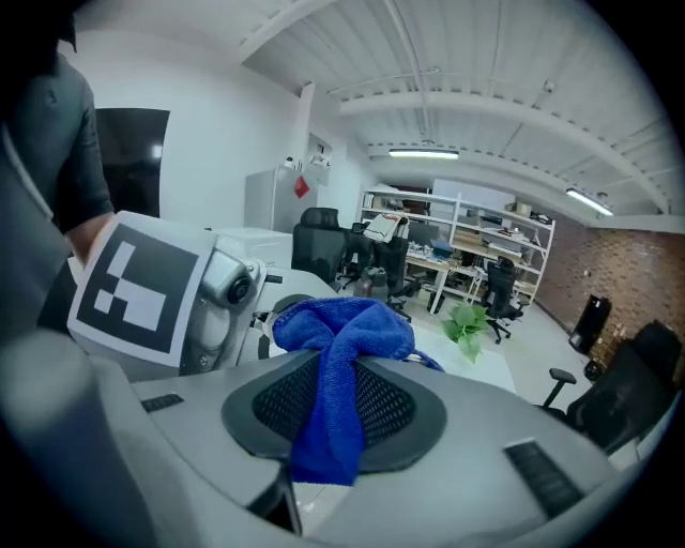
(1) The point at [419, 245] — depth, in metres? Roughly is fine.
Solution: Approximately 2.59 metres.
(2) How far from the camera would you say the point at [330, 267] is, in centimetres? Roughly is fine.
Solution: Approximately 122 centimetres.
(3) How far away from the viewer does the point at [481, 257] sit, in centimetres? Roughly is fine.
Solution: Approximately 255 centimetres.
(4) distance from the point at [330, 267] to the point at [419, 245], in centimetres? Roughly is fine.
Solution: Approximately 203 centimetres.
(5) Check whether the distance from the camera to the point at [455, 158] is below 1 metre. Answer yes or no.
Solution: No.
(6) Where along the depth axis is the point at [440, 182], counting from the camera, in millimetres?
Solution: Approximately 3500 millimetres.
